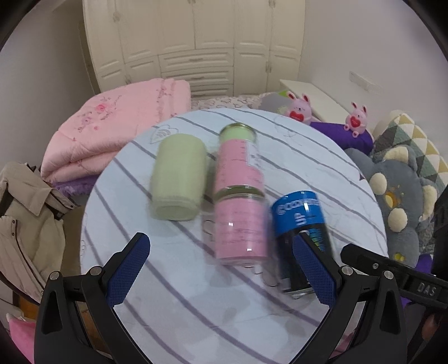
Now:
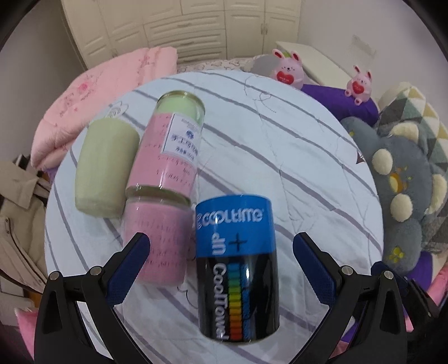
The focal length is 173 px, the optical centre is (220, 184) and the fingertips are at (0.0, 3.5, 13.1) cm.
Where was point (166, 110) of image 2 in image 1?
[237, 137]
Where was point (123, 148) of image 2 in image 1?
[201, 161]
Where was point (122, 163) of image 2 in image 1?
[201, 172]
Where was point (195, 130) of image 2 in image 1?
[258, 154]
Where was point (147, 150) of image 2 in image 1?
[235, 163]
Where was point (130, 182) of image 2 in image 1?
[220, 185]
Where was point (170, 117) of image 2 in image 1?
[245, 142]
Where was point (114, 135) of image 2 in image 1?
[192, 149]
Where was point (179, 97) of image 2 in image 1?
[241, 129]
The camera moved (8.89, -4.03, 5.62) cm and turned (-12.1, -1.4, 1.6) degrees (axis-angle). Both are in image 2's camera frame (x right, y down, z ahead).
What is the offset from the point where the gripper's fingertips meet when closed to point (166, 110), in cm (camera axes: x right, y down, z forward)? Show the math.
Same point in image 1: (237, 137)
Lens distortion: too large to triangulate
Depth by eye ≈ 17.1 cm
Right of the camera ≈ -5.9 cm
Down from the camera ≈ -8.1 cm
From the fingertips = (right, down, depth) - fingertips = (-5.9, -8.1, 17.1) - (0.0, 3.5, 13.1) = (-5.9, -11.6, 4.0) cm
Would closing now pinch that exact spot? no
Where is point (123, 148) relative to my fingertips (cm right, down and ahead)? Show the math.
Same point in image 1: (201, 161)
Lens distortion: too large to triangulate
Depth by eye ≈ 17.2 cm
Right of the camera ≈ -11.0 cm
Down from the camera ≈ -4.1 cm
From the fingertips = (right, down, depth) - fingertips = (-11.0, -4.1, 17.2) - (0.0, 3.5, 13.1) = (-11.0, -7.6, 4.1) cm
Would closing now pinch that exact spot? no
